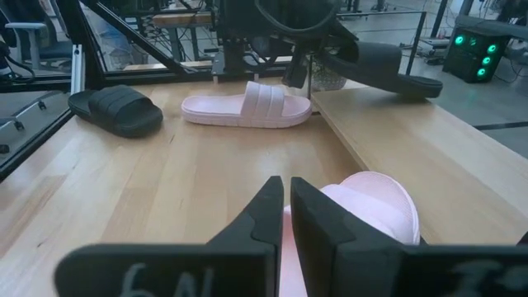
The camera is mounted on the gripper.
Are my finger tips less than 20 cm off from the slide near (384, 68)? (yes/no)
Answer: No.
